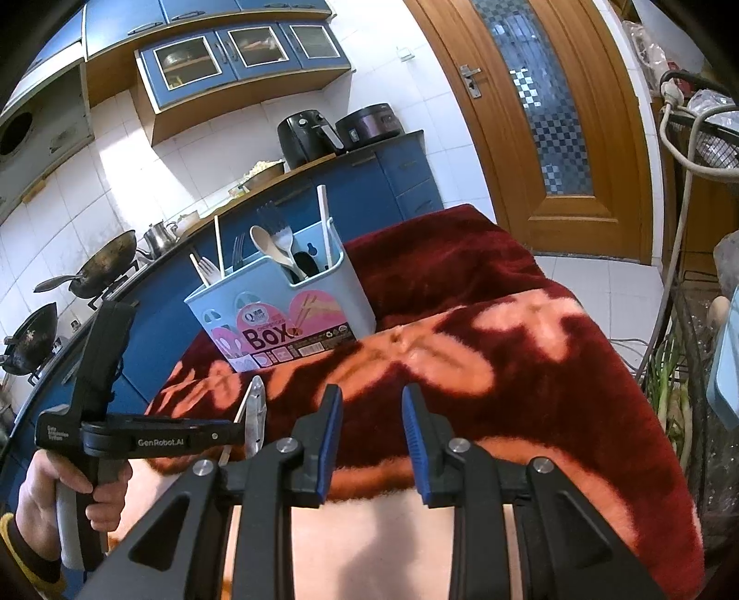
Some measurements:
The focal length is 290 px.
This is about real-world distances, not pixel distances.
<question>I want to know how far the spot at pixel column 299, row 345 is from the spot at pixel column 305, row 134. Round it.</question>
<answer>about 113cm</answer>
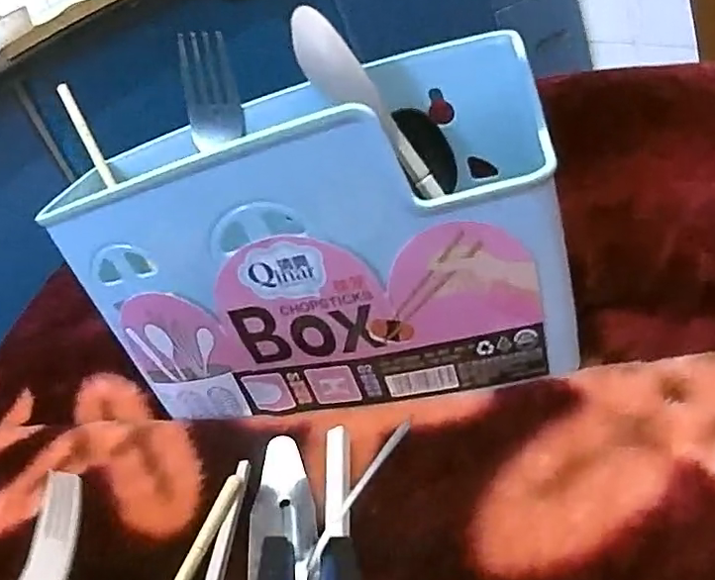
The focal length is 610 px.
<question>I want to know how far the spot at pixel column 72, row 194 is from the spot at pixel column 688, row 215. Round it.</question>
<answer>about 28cm</answer>
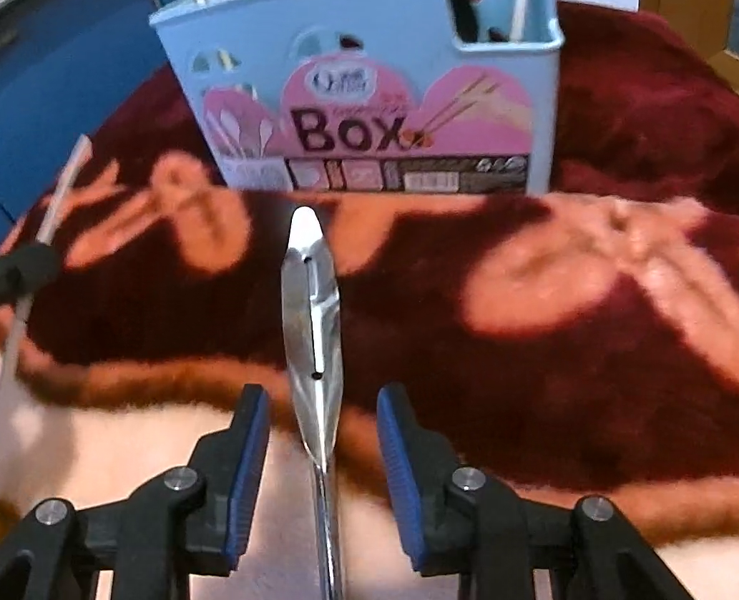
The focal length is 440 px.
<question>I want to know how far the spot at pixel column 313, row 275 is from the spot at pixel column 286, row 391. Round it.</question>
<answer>about 5cm</answer>
